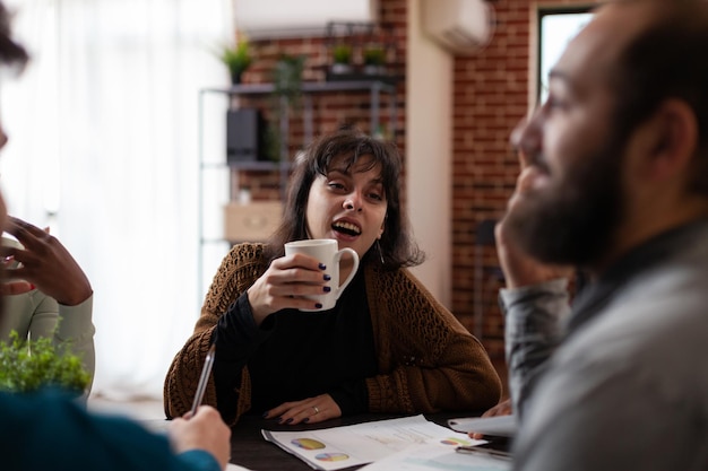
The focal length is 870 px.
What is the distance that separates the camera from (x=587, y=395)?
69cm

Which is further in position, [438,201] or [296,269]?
[438,201]

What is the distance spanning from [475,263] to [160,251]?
2.39m

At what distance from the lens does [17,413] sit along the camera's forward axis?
2.35 ft

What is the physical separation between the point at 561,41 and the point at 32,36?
366 cm

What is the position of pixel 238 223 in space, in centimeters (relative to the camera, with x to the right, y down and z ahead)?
(-66, -7, 499)

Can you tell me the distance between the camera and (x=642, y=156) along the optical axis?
80cm

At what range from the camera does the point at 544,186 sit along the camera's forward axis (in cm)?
87

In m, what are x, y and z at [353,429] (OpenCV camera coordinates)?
(0.00, 0.34, 1.52)

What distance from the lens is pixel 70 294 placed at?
58.3 inches

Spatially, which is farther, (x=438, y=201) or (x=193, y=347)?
(x=438, y=201)

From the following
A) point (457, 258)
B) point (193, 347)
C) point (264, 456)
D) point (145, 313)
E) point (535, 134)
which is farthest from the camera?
point (457, 258)

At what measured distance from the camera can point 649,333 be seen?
695mm

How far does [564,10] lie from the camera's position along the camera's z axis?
20.8ft

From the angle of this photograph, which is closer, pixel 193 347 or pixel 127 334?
pixel 193 347

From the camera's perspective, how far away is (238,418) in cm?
162

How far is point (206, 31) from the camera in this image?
526 centimetres

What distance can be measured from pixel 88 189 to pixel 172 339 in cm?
104

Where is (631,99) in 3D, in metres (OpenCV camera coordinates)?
(0.25, -0.12, 0.79)

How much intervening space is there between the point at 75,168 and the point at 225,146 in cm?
91

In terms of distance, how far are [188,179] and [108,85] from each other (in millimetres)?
741

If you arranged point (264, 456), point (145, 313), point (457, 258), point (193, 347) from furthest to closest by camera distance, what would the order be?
point (457, 258)
point (145, 313)
point (193, 347)
point (264, 456)

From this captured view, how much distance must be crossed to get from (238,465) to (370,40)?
426cm
